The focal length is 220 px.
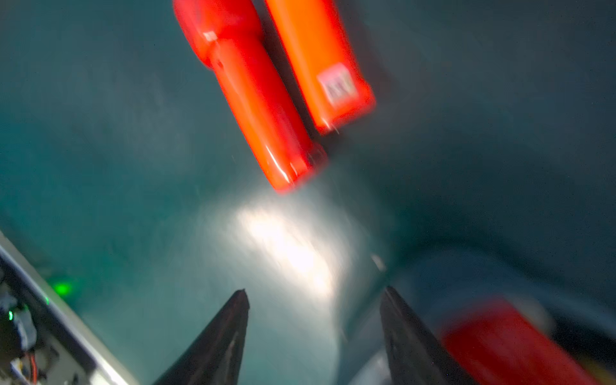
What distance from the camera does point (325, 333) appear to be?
169 mm

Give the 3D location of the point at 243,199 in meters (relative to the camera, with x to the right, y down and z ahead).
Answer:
(-0.050, 0.011, 0.170)

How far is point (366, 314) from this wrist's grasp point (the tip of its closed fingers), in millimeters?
85

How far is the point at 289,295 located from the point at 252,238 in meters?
0.052

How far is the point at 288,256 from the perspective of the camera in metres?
0.168

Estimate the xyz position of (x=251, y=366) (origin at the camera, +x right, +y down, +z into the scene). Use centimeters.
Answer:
(-4.9, 14.9, 18.8)

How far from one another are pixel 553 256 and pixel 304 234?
0.509ft

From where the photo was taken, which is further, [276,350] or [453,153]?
[276,350]

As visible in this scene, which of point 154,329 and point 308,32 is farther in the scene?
point 154,329

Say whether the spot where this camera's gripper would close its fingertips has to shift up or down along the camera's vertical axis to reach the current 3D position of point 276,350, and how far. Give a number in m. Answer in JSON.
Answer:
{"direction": "down", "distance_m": 0.080}

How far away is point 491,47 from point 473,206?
8.8cm

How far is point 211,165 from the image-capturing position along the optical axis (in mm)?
173

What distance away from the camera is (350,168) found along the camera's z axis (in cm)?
15.0

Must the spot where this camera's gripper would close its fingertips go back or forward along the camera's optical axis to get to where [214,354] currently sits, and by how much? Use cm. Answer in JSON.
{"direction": "back", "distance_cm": 3.0}

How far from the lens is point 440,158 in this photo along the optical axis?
0.137 meters

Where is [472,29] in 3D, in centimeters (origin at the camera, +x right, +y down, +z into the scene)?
(9.7, -8.4, 12.6)

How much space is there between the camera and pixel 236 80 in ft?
0.394

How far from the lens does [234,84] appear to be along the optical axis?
121mm

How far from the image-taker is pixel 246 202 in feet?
0.559

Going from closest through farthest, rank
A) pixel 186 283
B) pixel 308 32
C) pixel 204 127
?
pixel 308 32 → pixel 204 127 → pixel 186 283

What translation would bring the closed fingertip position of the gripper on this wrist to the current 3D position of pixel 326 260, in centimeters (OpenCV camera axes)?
(1.4, 0.3, 6.7)

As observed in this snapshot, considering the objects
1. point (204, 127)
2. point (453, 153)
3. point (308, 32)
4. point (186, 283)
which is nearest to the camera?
point (308, 32)

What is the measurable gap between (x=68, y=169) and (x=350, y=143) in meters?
0.267

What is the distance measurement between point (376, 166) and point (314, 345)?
141 mm

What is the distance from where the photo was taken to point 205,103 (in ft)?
0.552

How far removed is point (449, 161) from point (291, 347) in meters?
0.178
